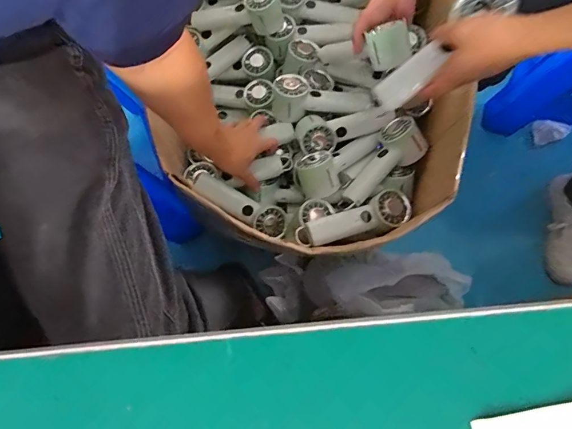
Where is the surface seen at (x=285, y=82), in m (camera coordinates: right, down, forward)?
(-0.002, -0.239, 0.711)

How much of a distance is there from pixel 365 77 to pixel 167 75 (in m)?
0.452

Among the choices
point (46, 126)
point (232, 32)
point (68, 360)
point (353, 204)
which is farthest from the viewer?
point (232, 32)

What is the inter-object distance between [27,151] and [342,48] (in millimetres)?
591

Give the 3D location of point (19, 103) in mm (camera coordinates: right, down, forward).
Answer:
(-230, -96, 334)

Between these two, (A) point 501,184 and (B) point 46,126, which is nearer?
(B) point 46,126

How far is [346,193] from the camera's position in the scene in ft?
2.235

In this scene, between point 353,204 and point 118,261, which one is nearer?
point 118,261

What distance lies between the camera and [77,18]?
286 mm

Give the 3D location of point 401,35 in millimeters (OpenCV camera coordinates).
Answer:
(179, -278, 611)

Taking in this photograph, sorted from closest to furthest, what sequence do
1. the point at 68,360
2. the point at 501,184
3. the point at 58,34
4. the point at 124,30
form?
1. the point at 124,30
2. the point at 58,34
3. the point at 68,360
4. the point at 501,184

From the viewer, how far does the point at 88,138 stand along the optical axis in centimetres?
35.6

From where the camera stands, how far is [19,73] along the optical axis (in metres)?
0.333

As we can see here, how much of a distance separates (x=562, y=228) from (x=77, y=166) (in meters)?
0.994

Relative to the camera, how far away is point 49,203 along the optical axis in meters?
0.351

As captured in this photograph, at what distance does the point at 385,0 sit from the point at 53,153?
0.531m

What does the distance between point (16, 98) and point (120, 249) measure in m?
0.160

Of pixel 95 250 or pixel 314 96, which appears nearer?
pixel 95 250

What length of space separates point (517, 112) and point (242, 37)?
753 mm

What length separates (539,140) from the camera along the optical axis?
964 millimetres

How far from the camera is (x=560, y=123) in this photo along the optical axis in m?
0.920

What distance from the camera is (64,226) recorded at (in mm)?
357

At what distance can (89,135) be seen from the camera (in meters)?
0.356
